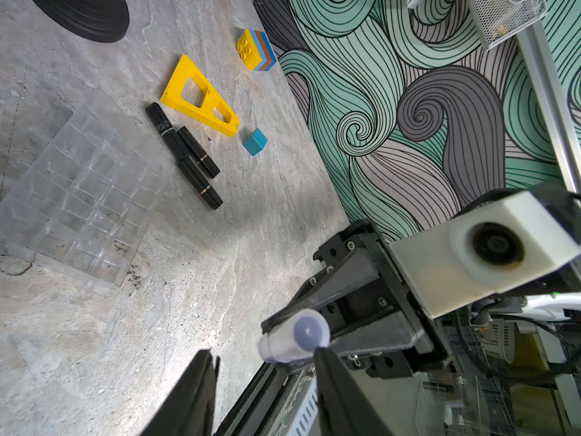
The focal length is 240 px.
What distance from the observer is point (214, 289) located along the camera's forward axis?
329 mm

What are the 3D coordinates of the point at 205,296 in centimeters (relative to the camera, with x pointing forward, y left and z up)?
(31.7, 11.5, -9.9)

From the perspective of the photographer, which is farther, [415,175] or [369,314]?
[415,175]

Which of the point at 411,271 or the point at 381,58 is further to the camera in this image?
the point at 381,58

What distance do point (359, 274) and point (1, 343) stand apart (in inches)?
11.17

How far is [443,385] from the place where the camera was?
761 millimetres

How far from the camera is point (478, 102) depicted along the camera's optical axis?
1.827ft

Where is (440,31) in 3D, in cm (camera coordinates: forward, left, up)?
(53.8, -29.9, 35.4)

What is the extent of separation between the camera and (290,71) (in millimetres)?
695

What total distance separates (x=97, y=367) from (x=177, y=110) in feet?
1.049

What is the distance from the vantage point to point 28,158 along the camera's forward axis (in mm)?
212

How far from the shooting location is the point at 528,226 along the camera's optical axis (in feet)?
0.427

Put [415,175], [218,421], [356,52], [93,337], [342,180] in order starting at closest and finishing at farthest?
[93,337], [218,421], [356,52], [415,175], [342,180]

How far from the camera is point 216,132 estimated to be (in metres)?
0.406

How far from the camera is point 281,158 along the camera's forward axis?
0.530 metres

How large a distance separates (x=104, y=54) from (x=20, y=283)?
0.889 feet

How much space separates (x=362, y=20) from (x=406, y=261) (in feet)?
2.009
